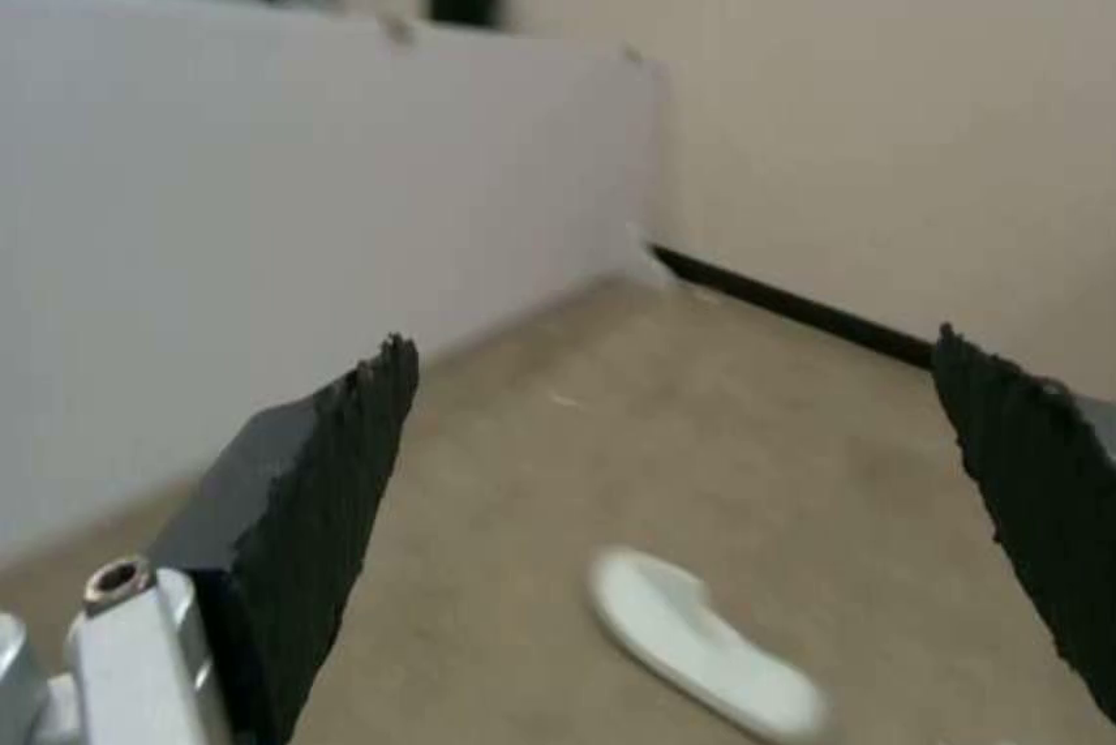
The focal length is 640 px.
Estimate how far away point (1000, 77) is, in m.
1.229
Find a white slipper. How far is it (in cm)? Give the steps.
Pixel: (704, 650)
Edge pixels: (676, 687), (726, 622)
Size in pixels = sqrt((726 - 676)^2 + (687 - 622)^2) = 82 px
Physical size: about 8.6 cm
Depth = focal length * physical size / size in pixels = 640 * 8.6 / 82 = 67.1 cm
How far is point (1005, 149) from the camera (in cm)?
125.2
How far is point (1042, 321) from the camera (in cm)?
129.1
